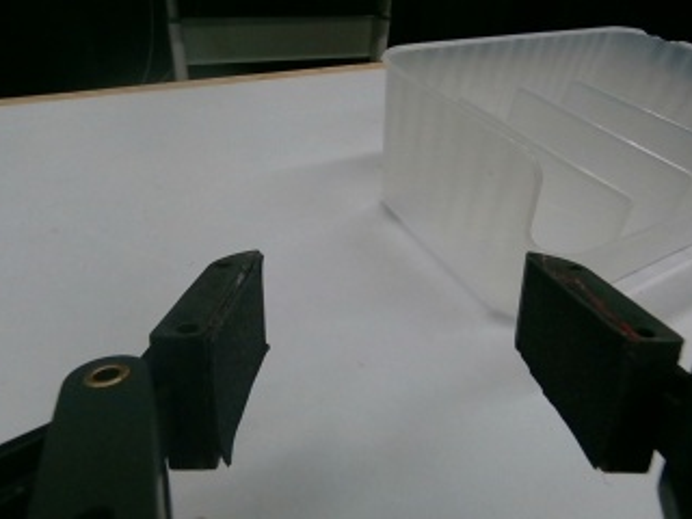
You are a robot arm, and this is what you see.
closest to cam between the spot at (569, 470) and the spot at (126, 31)? -> The spot at (569, 470).
Report the depth value at the spot at (355, 392). Answer in m. Roughly is fine. -> 0.20 m.
Would you say the spot at (656, 48) is behind the spot at (236, 52), depth-wise, from the camera's view? Return a boolean. -> False
depth of the spot at (299, 370)
Answer in m. Roughly is fine. -> 0.21 m.
